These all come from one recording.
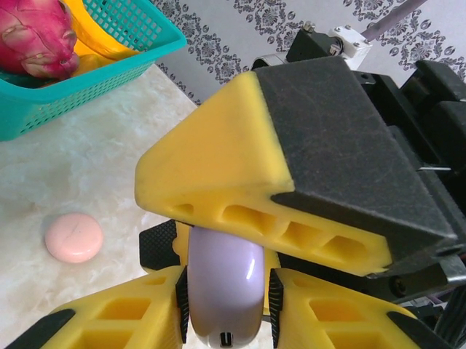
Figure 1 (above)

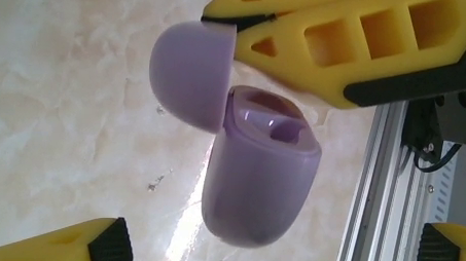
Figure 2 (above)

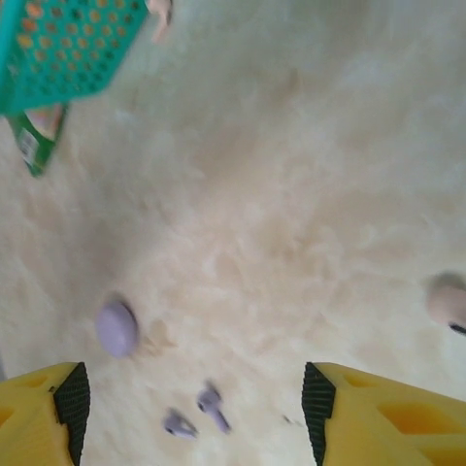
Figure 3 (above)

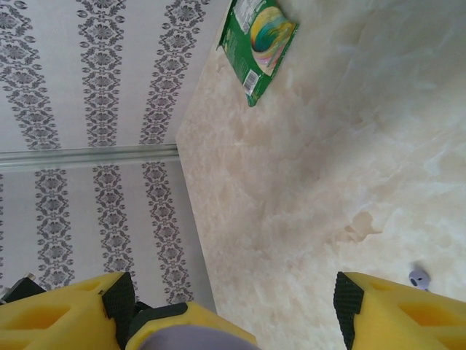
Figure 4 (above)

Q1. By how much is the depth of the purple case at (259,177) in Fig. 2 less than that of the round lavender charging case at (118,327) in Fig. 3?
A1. 249 mm.

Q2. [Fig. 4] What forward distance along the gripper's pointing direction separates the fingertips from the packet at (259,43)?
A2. 350 mm.

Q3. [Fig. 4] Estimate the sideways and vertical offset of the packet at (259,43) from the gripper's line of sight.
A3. Right by 35 mm and up by 68 mm.

